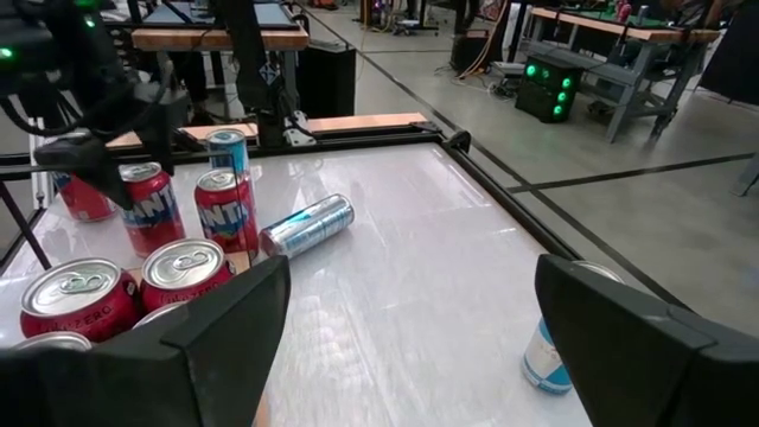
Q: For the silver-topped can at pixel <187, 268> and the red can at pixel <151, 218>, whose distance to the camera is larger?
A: the red can
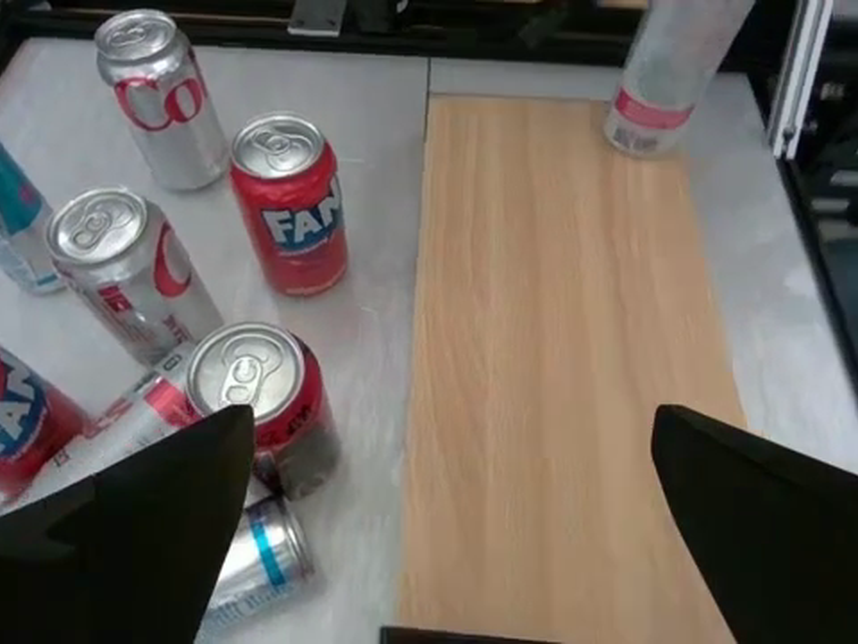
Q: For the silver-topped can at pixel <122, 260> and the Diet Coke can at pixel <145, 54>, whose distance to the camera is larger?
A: the Diet Coke can
